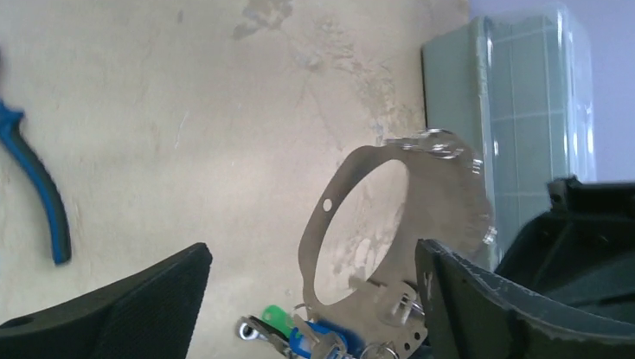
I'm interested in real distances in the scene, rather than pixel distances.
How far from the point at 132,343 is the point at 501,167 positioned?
1.795ft

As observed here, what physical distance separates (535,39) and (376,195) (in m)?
0.304

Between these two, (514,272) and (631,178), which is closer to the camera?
(514,272)

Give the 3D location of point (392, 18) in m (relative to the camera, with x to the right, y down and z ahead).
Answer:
(0.115, -0.246, 0.565)

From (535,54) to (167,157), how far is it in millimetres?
482

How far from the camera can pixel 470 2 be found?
0.772 m

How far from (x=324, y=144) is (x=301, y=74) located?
0.086 m

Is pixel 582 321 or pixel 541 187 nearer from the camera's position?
pixel 582 321

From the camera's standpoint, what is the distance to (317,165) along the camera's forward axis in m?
0.443

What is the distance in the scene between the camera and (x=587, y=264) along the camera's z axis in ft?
0.584

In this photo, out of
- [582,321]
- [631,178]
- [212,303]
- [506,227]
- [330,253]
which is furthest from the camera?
[631,178]

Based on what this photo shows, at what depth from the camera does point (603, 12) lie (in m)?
0.640

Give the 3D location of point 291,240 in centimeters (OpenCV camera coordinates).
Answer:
(-2.8, 6.8, 41.2)

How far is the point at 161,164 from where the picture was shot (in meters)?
0.317

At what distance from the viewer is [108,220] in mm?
288

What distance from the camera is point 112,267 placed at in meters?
0.289

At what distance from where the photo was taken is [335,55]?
0.471 meters

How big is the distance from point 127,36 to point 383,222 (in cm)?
38.0

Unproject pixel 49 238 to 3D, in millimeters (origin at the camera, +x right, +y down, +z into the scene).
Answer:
(-184, 41, 262)

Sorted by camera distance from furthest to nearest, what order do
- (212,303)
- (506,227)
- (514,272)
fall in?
(506,227), (212,303), (514,272)

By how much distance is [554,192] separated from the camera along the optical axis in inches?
8.37

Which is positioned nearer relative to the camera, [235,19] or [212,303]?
[212,303]

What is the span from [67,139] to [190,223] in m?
0.112
